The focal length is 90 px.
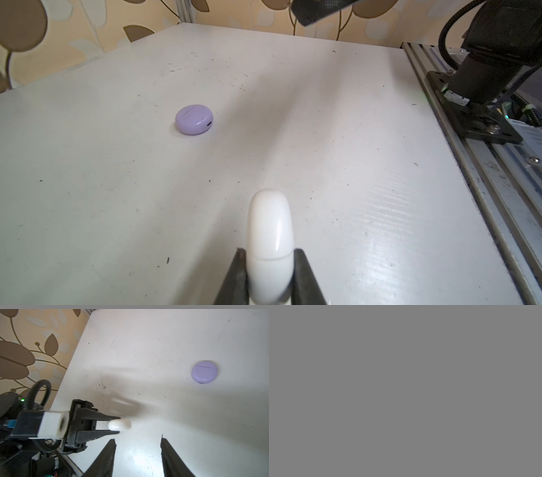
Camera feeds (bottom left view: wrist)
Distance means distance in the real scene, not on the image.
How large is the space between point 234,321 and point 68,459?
0.63 metres

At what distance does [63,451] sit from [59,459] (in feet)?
0.85

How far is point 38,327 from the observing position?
1.548ft

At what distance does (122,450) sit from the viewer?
0.26 m

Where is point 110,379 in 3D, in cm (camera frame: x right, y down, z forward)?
(-10.3, -3.9, 35.8)

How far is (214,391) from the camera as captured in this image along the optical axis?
20.5cm

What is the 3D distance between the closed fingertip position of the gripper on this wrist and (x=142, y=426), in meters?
0.16

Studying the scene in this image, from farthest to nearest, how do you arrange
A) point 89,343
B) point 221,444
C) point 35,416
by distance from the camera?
point 89,343 > point 221,444 > point 35,416

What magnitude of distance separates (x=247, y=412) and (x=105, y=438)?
1.116 ft

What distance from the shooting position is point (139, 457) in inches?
9.24

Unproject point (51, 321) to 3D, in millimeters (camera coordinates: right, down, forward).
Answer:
(-464, -347, 508)

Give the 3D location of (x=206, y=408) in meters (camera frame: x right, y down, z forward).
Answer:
(0.147, 0.037, 0.203)

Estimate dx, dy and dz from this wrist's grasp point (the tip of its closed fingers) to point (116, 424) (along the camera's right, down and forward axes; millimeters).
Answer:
(-41, 13, 92)

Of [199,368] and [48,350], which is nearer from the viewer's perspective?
[199,368]

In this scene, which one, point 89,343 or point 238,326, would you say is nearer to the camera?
point 238,326

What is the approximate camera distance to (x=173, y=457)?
68 millimetres

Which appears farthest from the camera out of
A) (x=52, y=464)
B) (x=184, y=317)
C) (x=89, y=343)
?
(x=89, y=343)

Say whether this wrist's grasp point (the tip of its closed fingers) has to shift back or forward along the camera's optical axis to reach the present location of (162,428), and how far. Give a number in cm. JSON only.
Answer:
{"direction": "forward", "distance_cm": 13.6}

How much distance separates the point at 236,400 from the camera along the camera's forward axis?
0.18 metres

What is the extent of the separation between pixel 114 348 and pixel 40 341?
16.36 inches

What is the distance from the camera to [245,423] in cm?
17.1

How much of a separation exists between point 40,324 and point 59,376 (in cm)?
25.4

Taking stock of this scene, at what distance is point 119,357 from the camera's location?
0.37m

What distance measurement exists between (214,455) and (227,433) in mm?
45

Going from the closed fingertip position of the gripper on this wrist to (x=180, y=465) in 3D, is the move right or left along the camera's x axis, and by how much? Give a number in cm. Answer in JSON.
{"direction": "right", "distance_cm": 2.9}

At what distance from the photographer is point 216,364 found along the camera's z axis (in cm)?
21.8

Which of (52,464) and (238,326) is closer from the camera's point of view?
(238,326)
